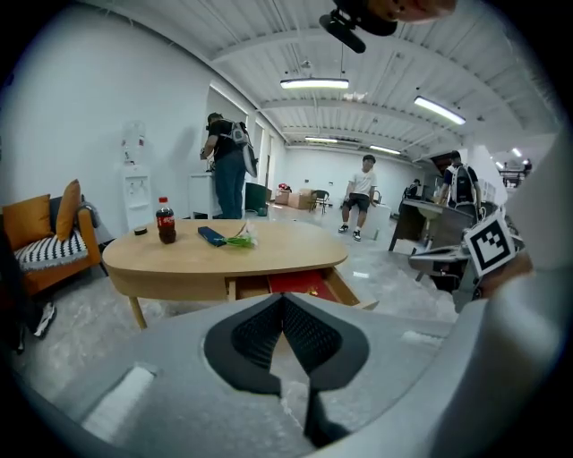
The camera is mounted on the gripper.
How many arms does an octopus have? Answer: Eight
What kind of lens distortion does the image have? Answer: Wide-angle fisheye distortion
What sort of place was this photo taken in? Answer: A large indoor room with white walls
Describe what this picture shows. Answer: A gripper points toward a wooden table with an open drawer and a few items on top, while several people stand around a large white room.
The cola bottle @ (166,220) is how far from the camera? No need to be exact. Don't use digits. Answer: Thirty-seven centimetres
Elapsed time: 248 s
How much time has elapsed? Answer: The elapsed time is 248 seconds.
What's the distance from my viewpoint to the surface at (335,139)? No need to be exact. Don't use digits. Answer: Four hundred twenty-seven centimetres
